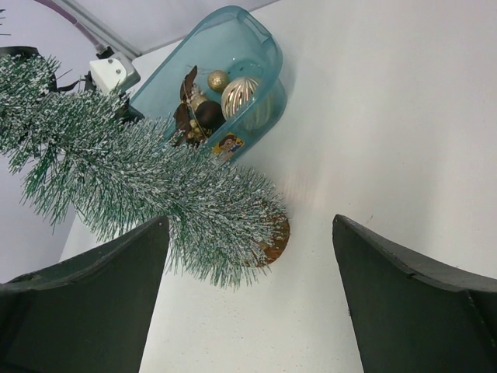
Prompt: In the wrist camera image, does the frosted tree need to be moved right or left to be at the pierced gold bauble near (218, 79)?
A: right
B: left
Response: A

Prompt: The frosted tree is the target. Which way does the dark bauble near (210, 116) have to move in the image to reach it, right or left?
A: left
B: right
Response: A

Prompt: Relative to where the frosted tree is, is the dark bauble near (210, 116) closer to the lens or farther from it?
A: farther
B: closer
Response: A

Prompt: On the screen, to get to the frosted tree, which vertical direction does the pierced gold bauble near (218, 79) need to take?
A: up
B: down
Response: B

Prompt: The pierced gold bauble near (218, 79) is fixed. To meet it, should the frosted tree go farther from the camera or closer to the camera? Pick one of those two.
A: farther
B: closer
Response: A

